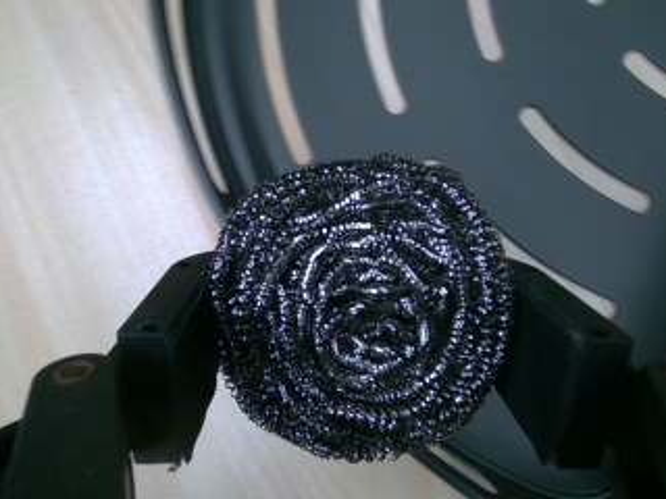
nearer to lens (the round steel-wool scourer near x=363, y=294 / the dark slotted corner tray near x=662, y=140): round steel-wool scourer
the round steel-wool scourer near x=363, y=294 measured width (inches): 1.8
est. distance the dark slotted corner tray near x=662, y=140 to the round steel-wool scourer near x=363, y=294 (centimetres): 15.9
